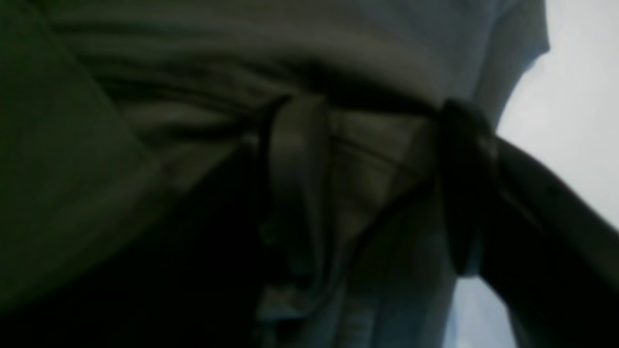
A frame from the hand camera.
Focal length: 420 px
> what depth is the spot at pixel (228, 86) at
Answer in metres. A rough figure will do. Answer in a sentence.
The depth is 0.12 m.
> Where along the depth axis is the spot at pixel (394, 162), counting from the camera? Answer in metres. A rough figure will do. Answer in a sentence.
I'd say 0.11 m.
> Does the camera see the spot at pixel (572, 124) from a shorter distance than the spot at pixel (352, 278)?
No
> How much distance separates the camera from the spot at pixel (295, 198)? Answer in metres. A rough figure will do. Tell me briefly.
About 0.09 m from the camera.
